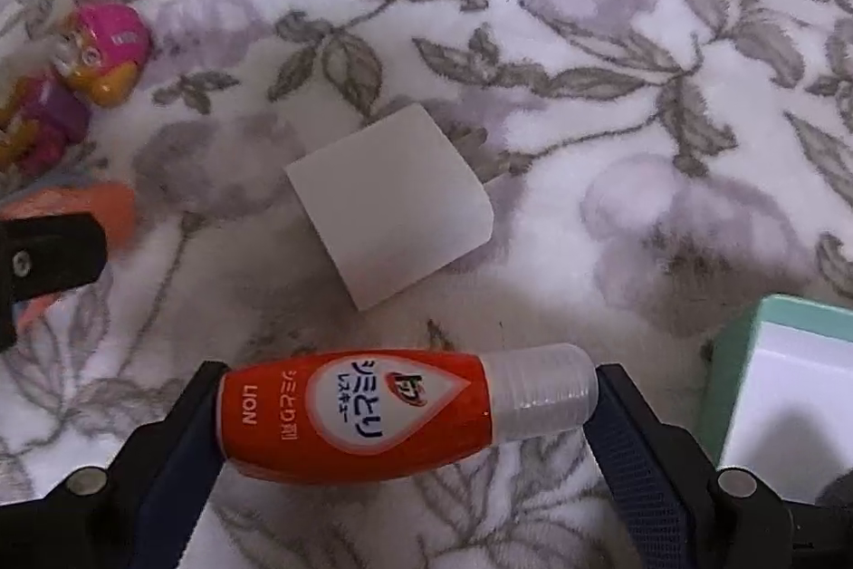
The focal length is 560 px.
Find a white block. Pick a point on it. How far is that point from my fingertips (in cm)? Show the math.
Where the fingertips would meet: at (408, 371), depth ≈ 12.9 cm
White block: at (387, 207), depth ≈ 13.6 cm
Ahead = object depth - fingertip depth = 13.6 - 12.9 = 0.7 cm
Right of the fingertips ≈ -0.5 cm
Down from the fingertips ≈ -3.9 cm
Distance = √(ahead² + right² + down²) = √(0.7² + (-0.5)² + (-3.9)²) = 4.0 cm
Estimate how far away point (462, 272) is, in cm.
15.2
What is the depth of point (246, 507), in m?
0.13
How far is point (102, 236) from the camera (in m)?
0.13
